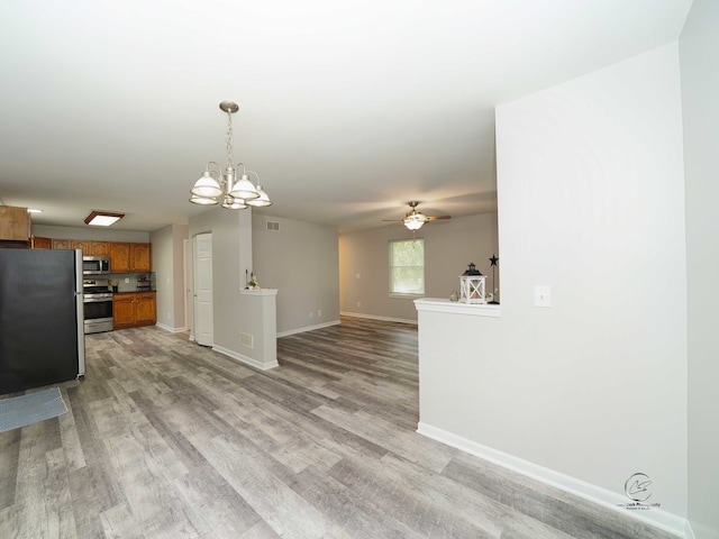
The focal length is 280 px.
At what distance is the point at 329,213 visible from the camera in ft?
18.7

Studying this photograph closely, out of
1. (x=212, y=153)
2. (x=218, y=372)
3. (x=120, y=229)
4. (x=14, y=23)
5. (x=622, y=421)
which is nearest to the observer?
(x=14, y=23)

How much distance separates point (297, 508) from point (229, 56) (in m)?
2.57

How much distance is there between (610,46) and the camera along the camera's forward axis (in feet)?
4.81

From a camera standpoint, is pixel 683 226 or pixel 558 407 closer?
pixel 683 226

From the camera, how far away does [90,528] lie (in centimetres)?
153

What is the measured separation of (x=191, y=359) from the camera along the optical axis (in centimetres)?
447

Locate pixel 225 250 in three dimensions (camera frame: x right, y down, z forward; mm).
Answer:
(-2287, -316, 4734)

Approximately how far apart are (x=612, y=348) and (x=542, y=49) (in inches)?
67.7

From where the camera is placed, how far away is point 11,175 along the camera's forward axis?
3111mm

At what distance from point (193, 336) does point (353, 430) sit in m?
4.59

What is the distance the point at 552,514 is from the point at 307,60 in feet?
9.47

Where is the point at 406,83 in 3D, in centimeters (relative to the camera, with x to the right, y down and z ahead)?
(29, -116, 173)

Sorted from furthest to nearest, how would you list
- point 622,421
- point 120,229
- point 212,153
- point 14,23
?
point 120,229
point 212,153
point 622,421
point 14,23

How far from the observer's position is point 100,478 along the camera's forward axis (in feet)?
6.25

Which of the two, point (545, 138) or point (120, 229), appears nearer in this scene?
point (545, 138)

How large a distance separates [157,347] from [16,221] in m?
2.72

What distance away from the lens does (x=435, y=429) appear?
7.61 feet

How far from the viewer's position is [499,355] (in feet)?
6.56

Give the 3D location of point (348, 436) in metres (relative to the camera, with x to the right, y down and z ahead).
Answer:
(-0.09, 1.41, 2.35)

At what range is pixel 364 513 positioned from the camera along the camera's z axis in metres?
1.60

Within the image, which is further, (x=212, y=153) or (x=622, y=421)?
(x=212, y=153)

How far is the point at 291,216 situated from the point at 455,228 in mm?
3763
